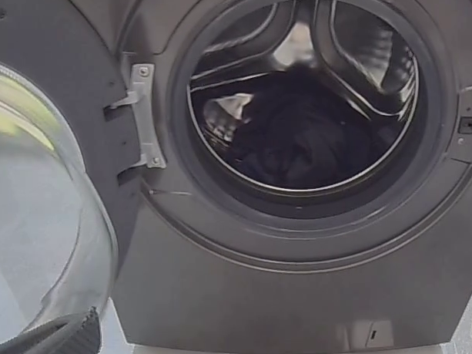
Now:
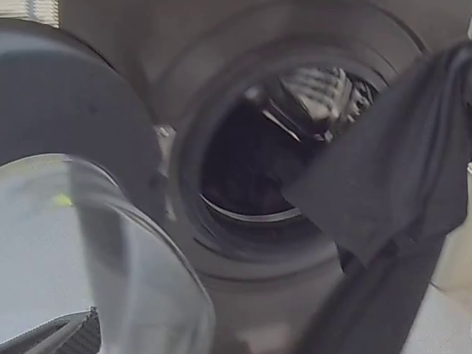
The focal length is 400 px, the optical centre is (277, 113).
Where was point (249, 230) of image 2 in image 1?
[261, 198]
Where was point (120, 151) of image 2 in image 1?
[46, 63]
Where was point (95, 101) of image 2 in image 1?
[3, 4]
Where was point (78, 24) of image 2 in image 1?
out of view
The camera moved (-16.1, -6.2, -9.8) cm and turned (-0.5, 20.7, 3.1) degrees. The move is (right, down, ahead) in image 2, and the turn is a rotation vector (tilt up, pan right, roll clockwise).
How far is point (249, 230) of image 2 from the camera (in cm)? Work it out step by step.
Same point in image 1: (261, 198)
Lens distortion: small
With the camera's turn undone = (261, 198) rotated by (0.5, -20.7, -3.1) degrees = (113, 206)
Disparity in x = 113 - 249 = -136 px
Pixels from centre = 113 - 277 = -164 px
Depth = (focal length * move right - pixels from centre * move ahead) / disparity = (400 * (-16.1) - (-164) * (-9.8)) / (-136) = (-6440 - 1607.2) / (-136) = -8047.2 / (-136) = 59.2 cm
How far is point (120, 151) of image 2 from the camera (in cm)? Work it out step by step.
Same point in image 1: (46, 63)
Lens distortion: too large to triangulate
Estimated depth: about 31.4 cm
